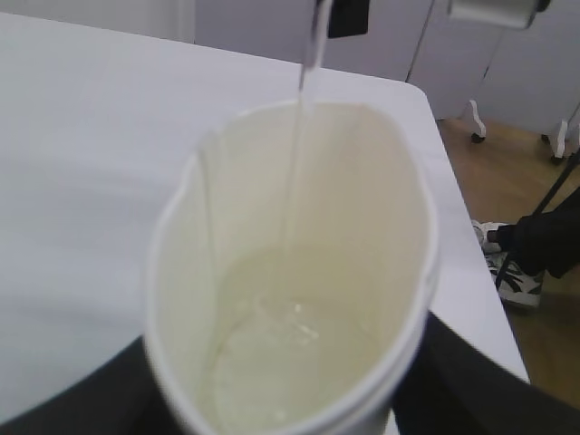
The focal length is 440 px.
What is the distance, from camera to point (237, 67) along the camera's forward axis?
470 mm

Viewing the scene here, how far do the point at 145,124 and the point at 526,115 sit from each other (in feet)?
7.632

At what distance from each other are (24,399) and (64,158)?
0.569 ft

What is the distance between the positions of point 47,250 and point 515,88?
2336 mm

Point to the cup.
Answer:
(182,272)

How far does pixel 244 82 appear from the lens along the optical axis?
0.445m

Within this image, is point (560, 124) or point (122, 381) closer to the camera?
point (122, 381)

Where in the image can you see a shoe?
(507, 263)

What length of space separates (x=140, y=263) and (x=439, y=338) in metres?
0.197

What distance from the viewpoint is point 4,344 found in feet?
0.648

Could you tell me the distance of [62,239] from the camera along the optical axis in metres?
0.250

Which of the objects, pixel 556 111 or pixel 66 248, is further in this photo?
pixel 556 111

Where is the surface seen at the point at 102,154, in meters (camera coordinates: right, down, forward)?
(-0.132, -0.034, 0.317)

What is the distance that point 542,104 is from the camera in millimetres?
2213

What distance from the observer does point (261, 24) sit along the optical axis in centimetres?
158.4

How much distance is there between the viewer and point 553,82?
213.7 centimetres

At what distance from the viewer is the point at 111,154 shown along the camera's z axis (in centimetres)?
31.9

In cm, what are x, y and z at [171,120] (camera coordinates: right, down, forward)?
(-9.8, -6.8, 36.9)

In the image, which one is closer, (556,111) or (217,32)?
(217,32)
